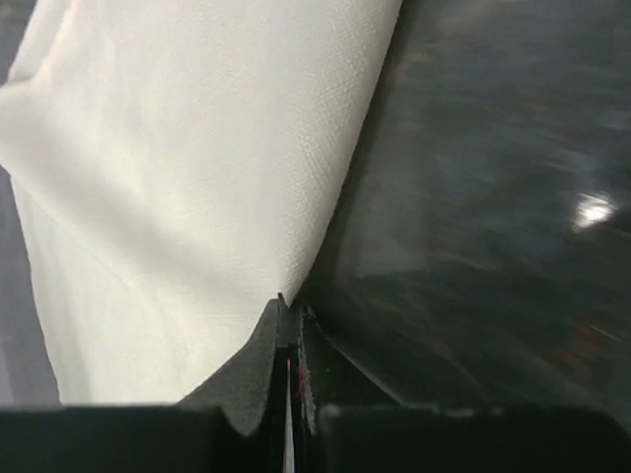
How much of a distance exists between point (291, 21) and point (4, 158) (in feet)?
0.778

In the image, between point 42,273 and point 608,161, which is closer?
point 608,161

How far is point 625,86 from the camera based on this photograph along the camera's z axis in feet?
0.275

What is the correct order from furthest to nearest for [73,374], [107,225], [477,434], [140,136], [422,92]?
[73,374]
[107,225]
[140,136]
[422,92]
[477,434]

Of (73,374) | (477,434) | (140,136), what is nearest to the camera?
(477,434)

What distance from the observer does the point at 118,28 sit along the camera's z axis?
202 millimetres

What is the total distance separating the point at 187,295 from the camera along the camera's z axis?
0.189 metres

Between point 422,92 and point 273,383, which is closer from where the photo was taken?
point 273,383

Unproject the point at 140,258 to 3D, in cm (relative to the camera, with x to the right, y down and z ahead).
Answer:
(-7.3, 0.9, 20.9)

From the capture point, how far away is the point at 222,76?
0.156 metres

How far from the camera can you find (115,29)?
205 millimetres

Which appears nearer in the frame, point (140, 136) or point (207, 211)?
point (207, 211)

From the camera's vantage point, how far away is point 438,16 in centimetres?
10.5

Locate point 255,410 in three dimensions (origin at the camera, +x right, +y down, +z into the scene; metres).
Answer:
(-0.009, 0.025, 0.073)

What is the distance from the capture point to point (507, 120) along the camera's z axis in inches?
3.89

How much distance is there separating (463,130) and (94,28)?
0.184 metres

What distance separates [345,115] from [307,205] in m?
0.027

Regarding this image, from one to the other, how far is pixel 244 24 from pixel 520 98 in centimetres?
8.3

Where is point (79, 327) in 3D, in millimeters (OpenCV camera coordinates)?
(-151, 58, 320)

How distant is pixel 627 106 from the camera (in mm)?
84

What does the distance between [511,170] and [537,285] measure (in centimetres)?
2.3

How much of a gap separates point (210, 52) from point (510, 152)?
3.96 inches

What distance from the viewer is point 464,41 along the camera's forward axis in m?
0.102
